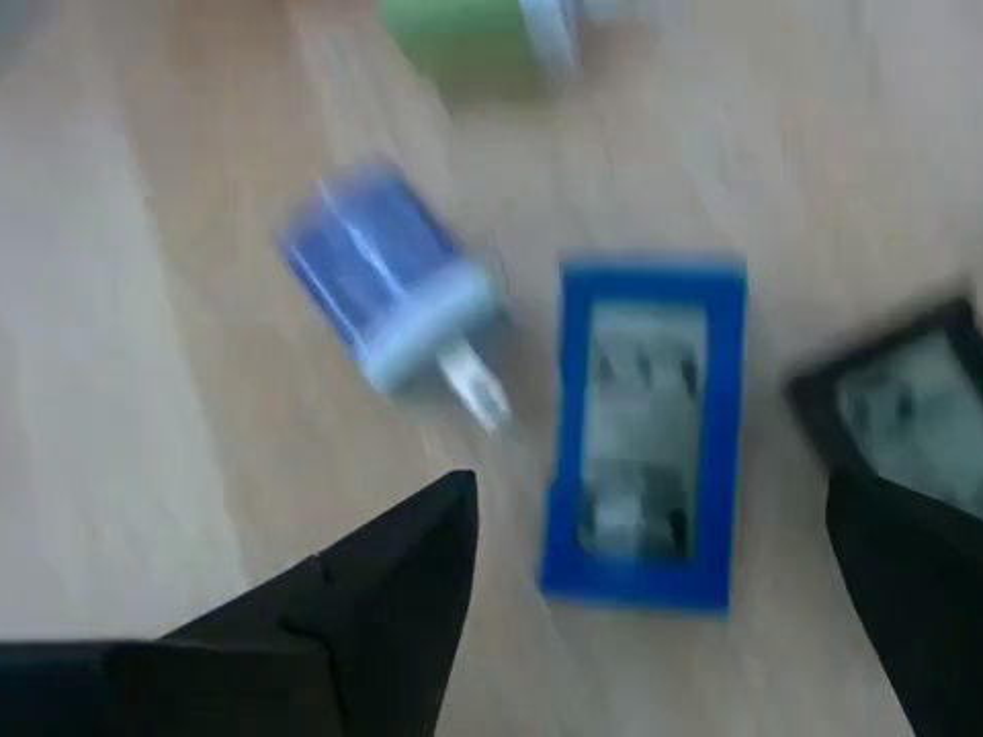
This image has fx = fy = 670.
| real length of the small display located at <650, 336> | 2.1 inches |
| the blue-framed block located at <650, 279> camera range | 5.6 inches |
| approx. length of the blue-framed block located at <650, 279> | 2.8 inches |
| width of the small display located at <650, 336> | 0.9 inches |
| width across the blue-framed block located at <650, 279> | 1.4 inches |
